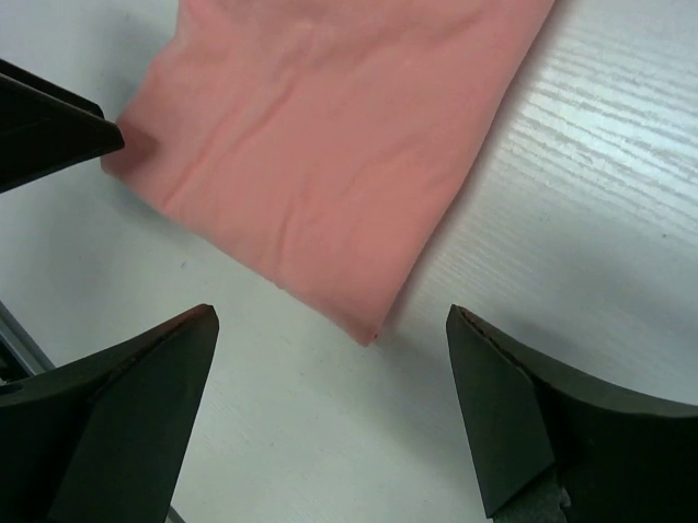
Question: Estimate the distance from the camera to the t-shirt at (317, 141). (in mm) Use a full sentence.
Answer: Looking through the camera, the t-shirt at (317, 141) is about 238mm away.

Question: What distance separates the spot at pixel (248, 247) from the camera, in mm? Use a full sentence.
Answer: The spot at pixel (248, 247) appears at a camera distance of 258mm.

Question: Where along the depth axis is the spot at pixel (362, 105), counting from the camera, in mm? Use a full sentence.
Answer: Judging by eye, the spot at pixel (362, 105) is 228mm from the camera.

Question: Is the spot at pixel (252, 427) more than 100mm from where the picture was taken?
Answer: Yes.

